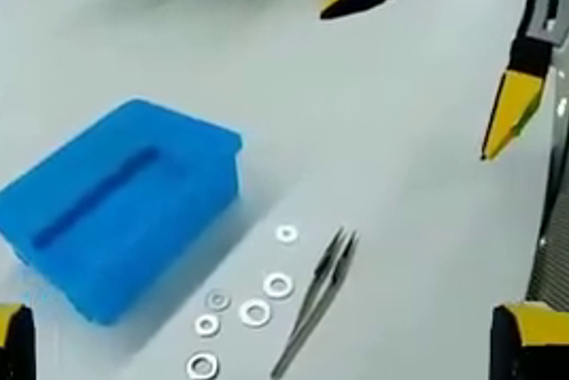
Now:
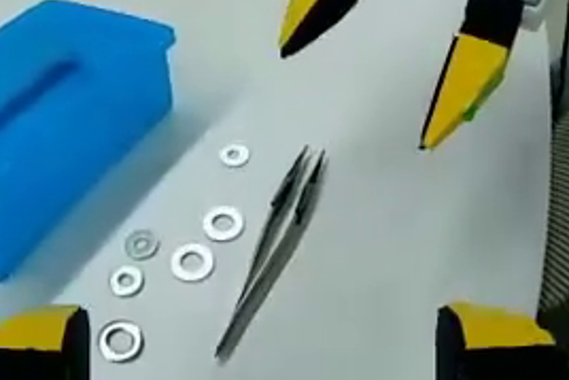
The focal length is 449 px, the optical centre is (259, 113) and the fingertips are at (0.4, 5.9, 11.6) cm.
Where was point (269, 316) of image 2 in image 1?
[311, 351]
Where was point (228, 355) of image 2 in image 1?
[280, 377]
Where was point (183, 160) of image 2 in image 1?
[248, 236]
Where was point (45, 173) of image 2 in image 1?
[148, 248]
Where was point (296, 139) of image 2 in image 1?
[334, 220]
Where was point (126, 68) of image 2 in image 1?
[202, 166]
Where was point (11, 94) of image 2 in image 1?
[104, 175]
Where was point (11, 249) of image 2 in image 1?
[117, 301]
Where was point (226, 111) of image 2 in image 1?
[281, 197]
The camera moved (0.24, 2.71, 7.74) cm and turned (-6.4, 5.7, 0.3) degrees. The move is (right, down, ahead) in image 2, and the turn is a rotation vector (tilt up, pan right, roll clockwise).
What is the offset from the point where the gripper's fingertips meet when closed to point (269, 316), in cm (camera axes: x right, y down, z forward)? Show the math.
Same point in image 1: (311, 351)
Lens distortion: too large to triangulate
Estimated depth ≈ 17.2 cm
Right of the camera ≈ 0.4 cm
Down from the camera ≈ 8.4 cm
From the fingertips = (right, down, depth) − fingertips = (0.4, 8.4, 17.2) − (0.4, 5.9, 11.6) = (0.0, 2.5, 5.6) cm
Is that point where the fingertips would close? no
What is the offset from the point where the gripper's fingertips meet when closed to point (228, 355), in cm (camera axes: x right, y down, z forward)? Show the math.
Same point in image 1: (280, 377)
Lens distortion: too large to triangulate
Estimated depth ≈ 15.9 cm
Right of the camera ≈ -1.2 cm
Down from the camera ≈ 9.6 cm
From the fingertips = (right, down, depth) − fingertips = (-1.2, 9.6, 15.9) − (0.4, 5.9, 11.6) = (-1.6, 3.7, 4.3) cm
Is that point where the fingertips would close? no
